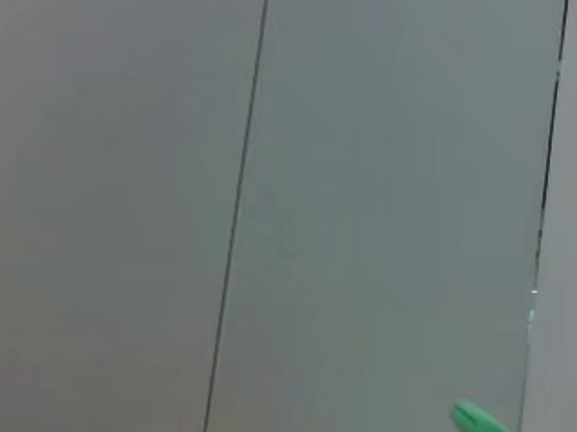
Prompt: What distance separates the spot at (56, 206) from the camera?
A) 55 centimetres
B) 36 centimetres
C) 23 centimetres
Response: A

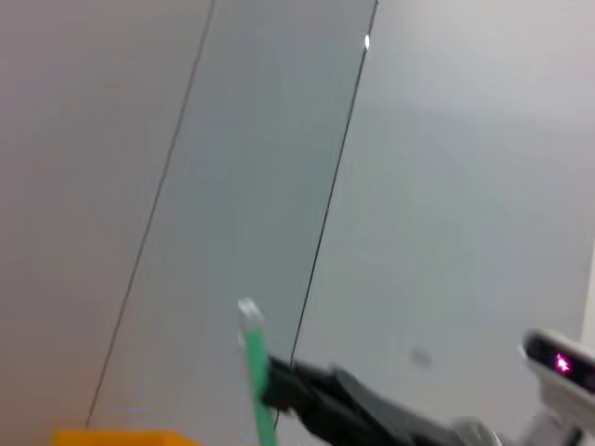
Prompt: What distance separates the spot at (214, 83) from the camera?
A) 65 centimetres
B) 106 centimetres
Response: A

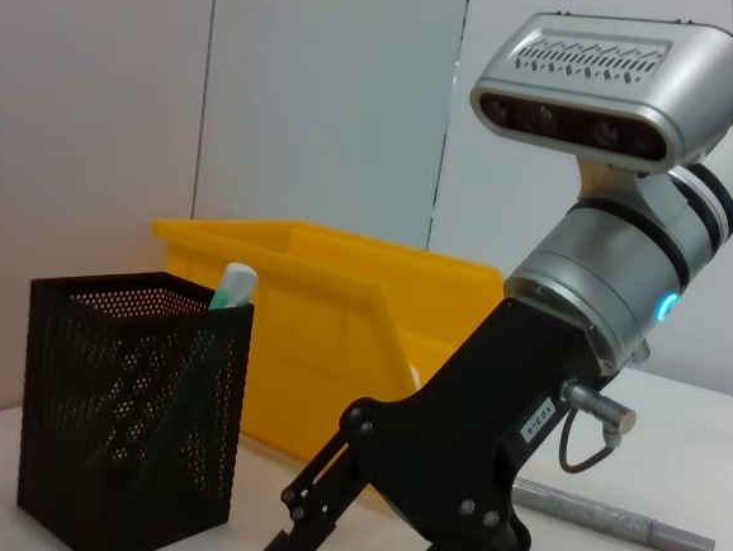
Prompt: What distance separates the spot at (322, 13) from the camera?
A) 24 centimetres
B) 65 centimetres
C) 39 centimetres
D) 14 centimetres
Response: B

